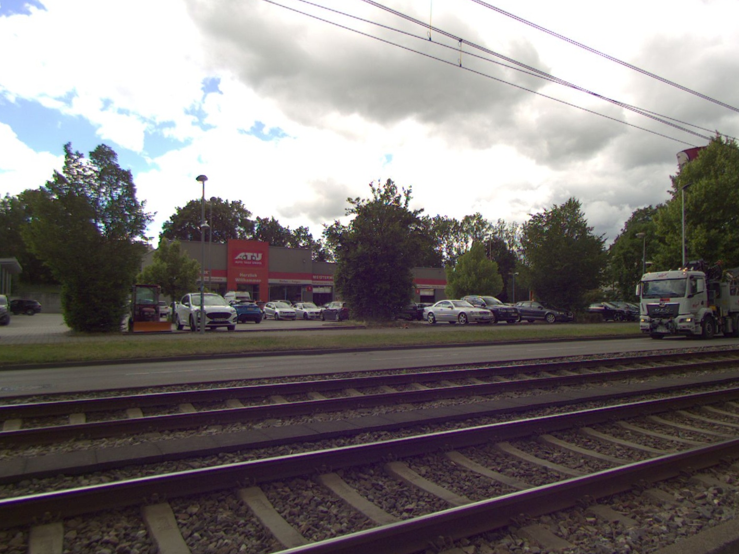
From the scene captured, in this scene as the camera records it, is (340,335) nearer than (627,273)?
Yes

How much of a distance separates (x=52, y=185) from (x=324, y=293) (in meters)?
61.3

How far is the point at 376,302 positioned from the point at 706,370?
17424 millimetres

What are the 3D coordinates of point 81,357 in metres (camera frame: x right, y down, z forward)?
(-7.41, 1.98, 13.00)

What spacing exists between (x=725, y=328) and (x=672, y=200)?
36.5 ft

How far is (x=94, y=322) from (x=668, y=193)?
36.5 m

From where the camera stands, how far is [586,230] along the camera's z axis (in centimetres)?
3698

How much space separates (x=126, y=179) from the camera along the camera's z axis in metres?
20.5

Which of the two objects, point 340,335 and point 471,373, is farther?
point 340,335

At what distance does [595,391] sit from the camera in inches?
293

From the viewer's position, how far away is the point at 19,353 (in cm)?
1257

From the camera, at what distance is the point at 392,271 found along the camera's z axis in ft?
88.6

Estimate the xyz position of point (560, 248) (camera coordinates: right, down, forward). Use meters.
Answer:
(12.52, -1.80, 33.96)

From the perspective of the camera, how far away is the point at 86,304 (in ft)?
60.9

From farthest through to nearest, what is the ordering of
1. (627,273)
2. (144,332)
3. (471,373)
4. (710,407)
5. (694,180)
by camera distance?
(627,273) > (694,180) > (144,332) > (471,373) > (710,407)

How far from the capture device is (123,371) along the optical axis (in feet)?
34.0

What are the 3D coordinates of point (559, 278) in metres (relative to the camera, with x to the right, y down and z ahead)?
(12.70, 0.07, 34.70)

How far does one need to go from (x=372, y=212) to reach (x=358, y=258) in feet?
8.95

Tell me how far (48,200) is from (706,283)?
28.7 meters

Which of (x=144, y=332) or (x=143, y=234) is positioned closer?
(x=144, y=332)

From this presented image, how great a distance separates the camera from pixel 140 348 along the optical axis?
46.4 feet

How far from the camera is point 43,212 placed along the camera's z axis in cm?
1884

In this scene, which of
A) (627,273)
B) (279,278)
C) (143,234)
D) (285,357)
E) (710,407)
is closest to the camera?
(710,407)
